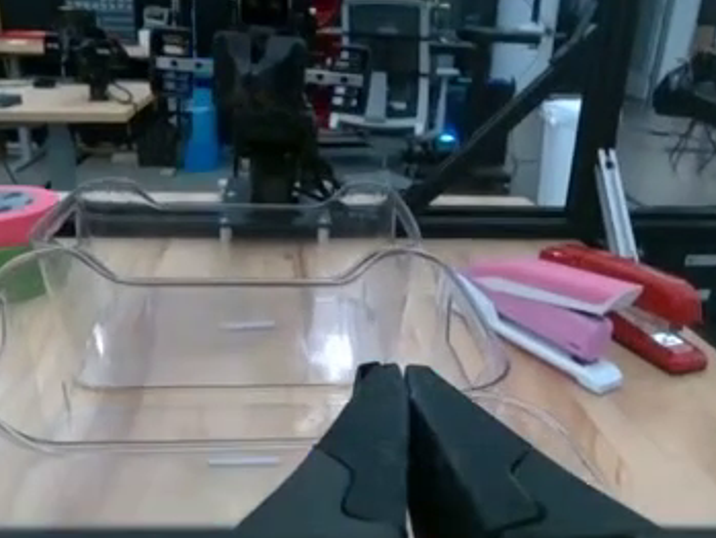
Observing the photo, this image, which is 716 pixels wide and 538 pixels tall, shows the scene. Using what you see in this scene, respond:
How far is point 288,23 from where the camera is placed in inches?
22.20

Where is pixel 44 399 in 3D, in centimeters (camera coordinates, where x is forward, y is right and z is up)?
(39.0, -18.8, -7.8)

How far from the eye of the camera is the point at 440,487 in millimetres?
75

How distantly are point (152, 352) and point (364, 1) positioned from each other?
3210mm

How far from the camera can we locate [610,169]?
2.464ft

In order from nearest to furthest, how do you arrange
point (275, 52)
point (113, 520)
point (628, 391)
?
point (113, 520)
point (628, 391)
point (275, 52)

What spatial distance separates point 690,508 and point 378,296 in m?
0.22

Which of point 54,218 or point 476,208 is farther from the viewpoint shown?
point 476,208

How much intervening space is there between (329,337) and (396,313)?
71 millimetres

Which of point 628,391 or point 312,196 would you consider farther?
point 312,196

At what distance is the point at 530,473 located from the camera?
0.223 feet

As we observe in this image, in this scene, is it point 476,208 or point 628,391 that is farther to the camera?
point 476,208

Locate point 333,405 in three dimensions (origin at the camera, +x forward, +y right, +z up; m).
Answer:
(0.440, -0.017, -0.091)

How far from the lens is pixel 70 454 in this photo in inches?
10.06

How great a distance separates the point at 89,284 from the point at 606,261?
411 millimetres

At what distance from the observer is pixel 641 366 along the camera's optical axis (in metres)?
0.51

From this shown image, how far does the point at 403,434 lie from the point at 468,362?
0.855ft

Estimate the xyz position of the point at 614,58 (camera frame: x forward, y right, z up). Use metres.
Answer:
(0.726, 0.277, 0.227)

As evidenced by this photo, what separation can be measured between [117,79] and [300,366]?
2.11 m

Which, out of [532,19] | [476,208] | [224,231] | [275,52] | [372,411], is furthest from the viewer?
[532,19]

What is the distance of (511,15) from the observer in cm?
358.8

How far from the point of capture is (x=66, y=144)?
7.217ft

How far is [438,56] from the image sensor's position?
11.478ft
